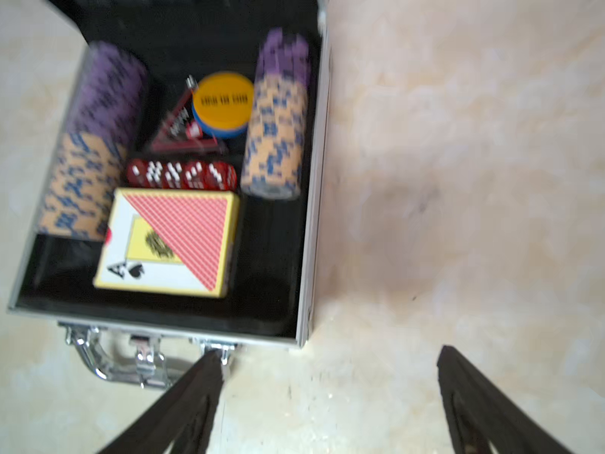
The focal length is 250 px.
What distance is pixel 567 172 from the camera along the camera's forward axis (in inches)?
6.39

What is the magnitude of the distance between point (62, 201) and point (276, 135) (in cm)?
15.3

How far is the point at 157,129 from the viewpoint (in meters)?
0.22

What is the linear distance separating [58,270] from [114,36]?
171 mm

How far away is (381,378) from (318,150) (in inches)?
5.70

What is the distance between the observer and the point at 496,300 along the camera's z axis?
0.16 meters

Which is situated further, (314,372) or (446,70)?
(446,70)

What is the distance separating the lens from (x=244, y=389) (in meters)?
0.17

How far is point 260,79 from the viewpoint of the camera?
17.2cm

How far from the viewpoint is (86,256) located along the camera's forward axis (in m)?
0.20

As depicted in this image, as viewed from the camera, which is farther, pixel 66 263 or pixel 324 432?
pixel 66 263

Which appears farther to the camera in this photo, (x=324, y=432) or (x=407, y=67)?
(x=407, y=67)

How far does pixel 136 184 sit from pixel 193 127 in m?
0.06

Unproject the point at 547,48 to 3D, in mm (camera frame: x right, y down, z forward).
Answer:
(192, -130, 182)

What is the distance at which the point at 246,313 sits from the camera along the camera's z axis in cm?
16.0

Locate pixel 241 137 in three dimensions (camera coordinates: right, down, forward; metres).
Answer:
(-0.047, -0.066, 0.205)

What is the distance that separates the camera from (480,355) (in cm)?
15.1

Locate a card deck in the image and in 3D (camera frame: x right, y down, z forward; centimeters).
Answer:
(172, 239), at (-8.7, 0.8, 18.1)
